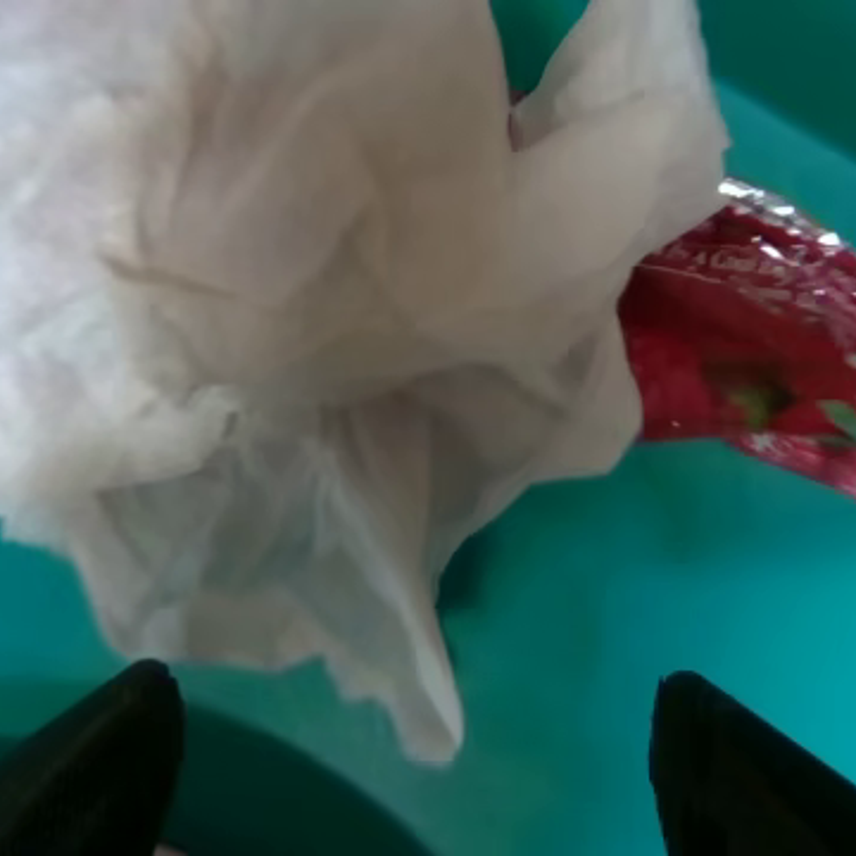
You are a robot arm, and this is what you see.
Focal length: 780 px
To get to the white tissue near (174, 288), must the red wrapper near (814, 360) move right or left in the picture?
left
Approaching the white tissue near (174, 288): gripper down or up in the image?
up
